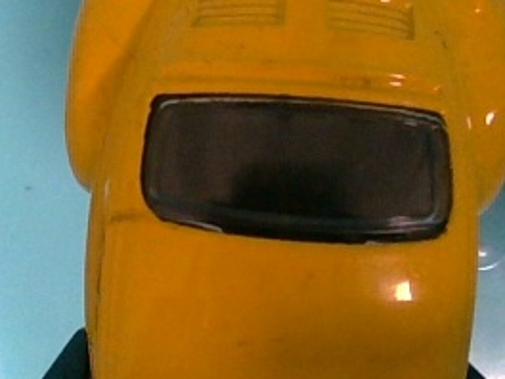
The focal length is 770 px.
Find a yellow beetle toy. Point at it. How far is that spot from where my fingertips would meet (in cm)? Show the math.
Where the fingertips would meet: at (238, 334), depth ≈ 10.2 cm
Yellow beetle toy: at (295, 257), depth ≈ 6.7 cm
Forward = object depth − fingertip depth = 6.7 − 10.2 = -3.5 cm
Right of the fingertips ≈ 0.2 cm
Down from the fingertips ≈ -1.4 cm
Distance = √(forward² + right² + down²) = √((-3.5)² + 0.2² + (-1.4)²) = 3.8 cm
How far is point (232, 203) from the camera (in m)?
0.07
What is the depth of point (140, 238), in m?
0.07
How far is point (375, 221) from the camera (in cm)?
6.7
